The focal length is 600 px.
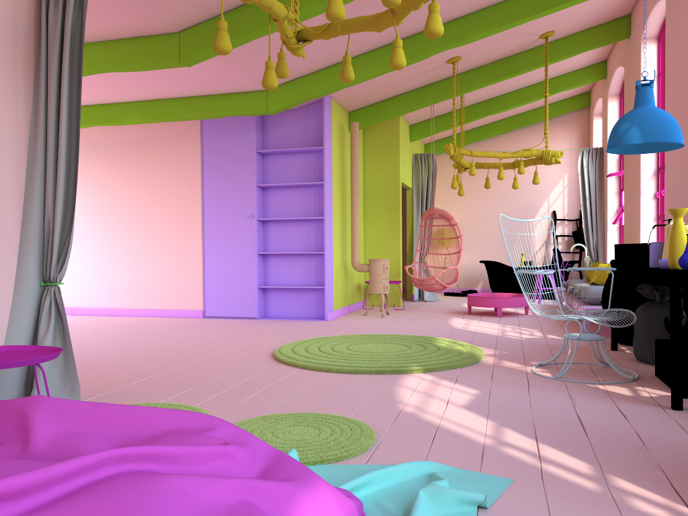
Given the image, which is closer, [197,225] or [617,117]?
[197,225]

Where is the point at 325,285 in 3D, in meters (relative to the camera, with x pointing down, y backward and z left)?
(0.27, -8.03, 0.25)

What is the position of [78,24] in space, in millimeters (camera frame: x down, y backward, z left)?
(-1520, -3769, 1681)

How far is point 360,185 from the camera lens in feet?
32.4

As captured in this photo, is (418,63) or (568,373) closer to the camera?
(568,373)

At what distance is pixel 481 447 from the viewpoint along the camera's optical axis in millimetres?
2862

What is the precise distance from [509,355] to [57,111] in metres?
4.04

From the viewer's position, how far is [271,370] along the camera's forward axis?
15.5 feet

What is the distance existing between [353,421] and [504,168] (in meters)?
6.56

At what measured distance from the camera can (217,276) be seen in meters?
8.42

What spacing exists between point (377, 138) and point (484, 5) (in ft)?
12.1

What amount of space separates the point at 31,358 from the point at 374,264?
5930mm

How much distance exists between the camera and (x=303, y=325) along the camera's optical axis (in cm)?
760

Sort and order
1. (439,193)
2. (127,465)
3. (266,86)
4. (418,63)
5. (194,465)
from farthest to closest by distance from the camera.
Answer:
(439,193) > (418,63) > (266,86) > (194,465) > (127,465)

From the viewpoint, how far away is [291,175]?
8365mm

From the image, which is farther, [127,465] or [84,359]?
[84,359]

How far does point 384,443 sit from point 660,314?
3.07 m

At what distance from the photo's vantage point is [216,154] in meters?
8.38

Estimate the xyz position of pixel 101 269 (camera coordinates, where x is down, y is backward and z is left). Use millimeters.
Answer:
(63, -8952, 3639)

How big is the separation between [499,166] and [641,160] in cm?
201

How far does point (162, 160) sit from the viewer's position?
864 centimetres

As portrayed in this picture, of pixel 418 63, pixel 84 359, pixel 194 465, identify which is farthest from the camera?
pixel 418 63

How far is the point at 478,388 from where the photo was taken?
13.4 feet
